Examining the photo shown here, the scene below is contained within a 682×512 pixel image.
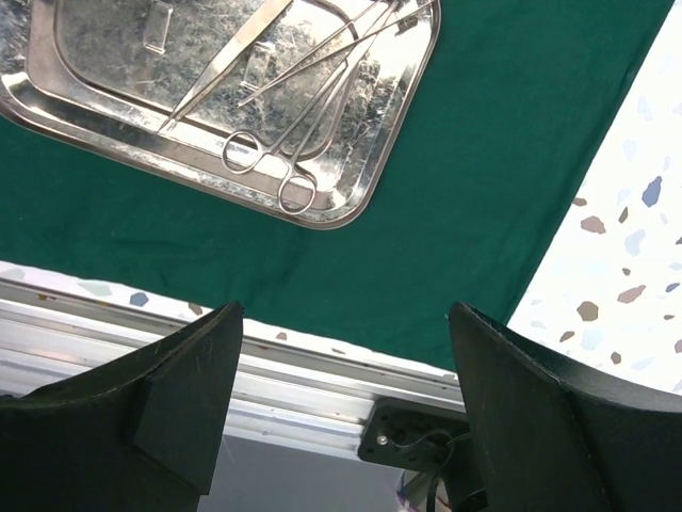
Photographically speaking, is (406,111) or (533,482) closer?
(533,482)

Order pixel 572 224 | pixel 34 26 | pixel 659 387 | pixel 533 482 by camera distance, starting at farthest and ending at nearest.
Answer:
pixel 659 387 > pixel 572 224 > pixel 34 26 > pixel 533 482

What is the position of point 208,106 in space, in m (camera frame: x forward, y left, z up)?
(0.259, 0.088, 0.097)

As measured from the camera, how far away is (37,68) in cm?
24.7

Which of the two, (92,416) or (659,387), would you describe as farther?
(659,387)

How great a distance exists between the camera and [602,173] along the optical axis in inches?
11.29

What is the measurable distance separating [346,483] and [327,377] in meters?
0.13

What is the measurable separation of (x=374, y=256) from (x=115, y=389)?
0.24m

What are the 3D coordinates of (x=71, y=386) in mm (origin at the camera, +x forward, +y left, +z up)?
(75, 50, -22)

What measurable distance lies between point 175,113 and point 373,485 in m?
0.37

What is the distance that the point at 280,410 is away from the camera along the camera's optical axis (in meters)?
0.37

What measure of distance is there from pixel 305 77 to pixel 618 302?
0.954 feet

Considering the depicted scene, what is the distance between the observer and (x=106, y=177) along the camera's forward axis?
0.903 ft

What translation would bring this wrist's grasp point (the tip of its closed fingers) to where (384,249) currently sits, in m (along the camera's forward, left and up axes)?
(0.153, -0.026, 0.028)

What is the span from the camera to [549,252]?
311 mm

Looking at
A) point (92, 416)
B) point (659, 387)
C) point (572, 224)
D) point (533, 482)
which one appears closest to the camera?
point (92, 416)

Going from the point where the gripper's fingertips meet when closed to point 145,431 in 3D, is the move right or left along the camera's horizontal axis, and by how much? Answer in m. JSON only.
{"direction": "left", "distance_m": 0.037}

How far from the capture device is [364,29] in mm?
244

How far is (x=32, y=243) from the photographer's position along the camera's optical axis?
0.29 metres

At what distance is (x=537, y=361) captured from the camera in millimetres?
90

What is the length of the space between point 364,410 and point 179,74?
29.5 cm

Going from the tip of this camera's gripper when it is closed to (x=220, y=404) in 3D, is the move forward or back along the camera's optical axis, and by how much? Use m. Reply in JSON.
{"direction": "back", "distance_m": 0.027}

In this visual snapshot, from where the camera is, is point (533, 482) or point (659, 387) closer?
point (533, 482)

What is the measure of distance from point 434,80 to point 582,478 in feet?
0.79

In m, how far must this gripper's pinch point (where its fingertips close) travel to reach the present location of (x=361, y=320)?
0.18

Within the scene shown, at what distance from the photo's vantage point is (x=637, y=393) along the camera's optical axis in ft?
0.23

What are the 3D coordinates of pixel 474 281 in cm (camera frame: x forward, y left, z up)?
(31.5, -9.4, -1.4)
